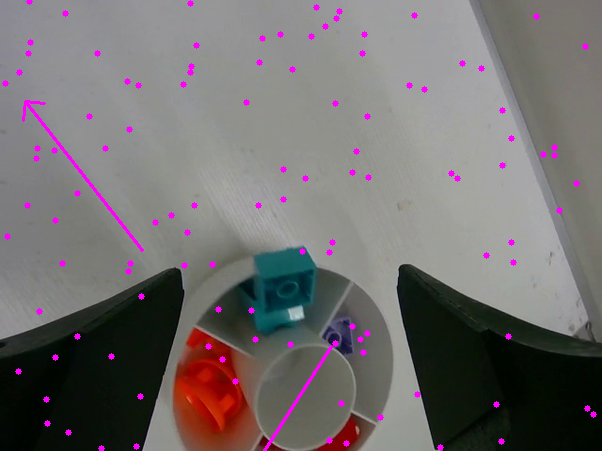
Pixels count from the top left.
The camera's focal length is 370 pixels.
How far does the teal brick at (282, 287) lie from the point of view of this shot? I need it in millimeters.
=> 217 mm
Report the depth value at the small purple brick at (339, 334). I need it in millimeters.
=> 292 mm
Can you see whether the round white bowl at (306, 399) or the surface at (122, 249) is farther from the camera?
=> The surface at (122, 249)
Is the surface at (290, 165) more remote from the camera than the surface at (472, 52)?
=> No
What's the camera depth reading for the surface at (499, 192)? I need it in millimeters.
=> 411 mm
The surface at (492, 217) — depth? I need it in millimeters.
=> 408 mm
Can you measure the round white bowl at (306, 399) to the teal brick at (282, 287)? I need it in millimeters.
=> 84 mm
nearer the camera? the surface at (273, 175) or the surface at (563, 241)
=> The surface at (273, 175)
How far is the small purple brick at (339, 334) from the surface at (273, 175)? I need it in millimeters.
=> 143 mm
